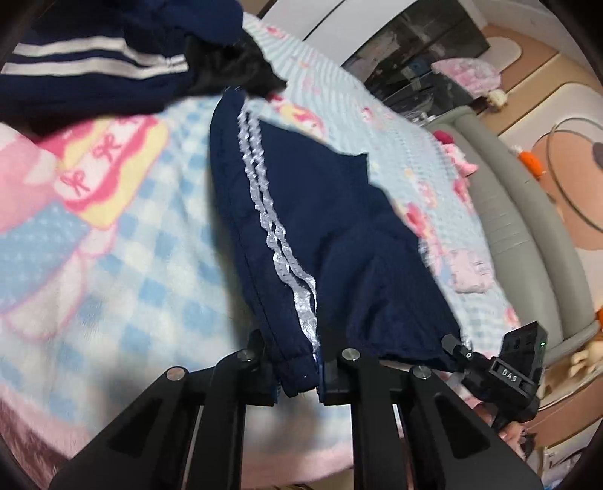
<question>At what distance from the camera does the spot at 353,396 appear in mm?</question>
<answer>65</answer>
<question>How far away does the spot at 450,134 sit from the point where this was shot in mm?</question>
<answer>1072</answer>
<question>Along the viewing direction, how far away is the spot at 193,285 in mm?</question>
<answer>115</answer>
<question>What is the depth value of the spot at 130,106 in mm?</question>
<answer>121</answer>
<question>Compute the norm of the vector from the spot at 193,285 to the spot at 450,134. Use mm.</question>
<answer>1576</answer>
